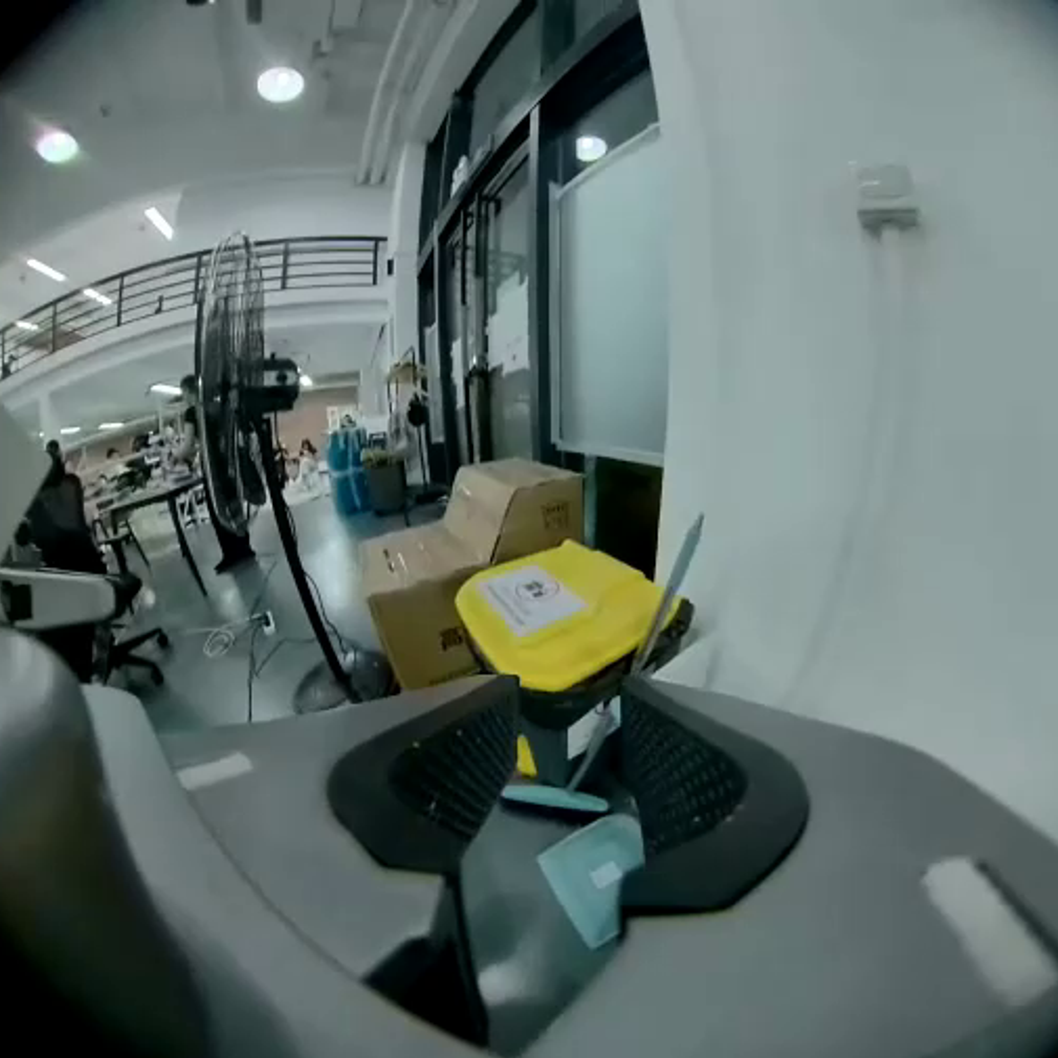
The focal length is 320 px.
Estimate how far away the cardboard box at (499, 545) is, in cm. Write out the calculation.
True span ≈ 76.5 cm
Opposite edges: (379, 639), (581, 482)
Span in the image = √((581 − 379)² + (639 − 482)²) = 256 px
Distance from the camera = focal length × true span / span in the image = 320 × 76.5 / 256 = 95.6 cm
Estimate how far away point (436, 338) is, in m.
2.23
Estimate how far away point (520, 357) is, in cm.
147.6
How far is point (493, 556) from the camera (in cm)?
91.7
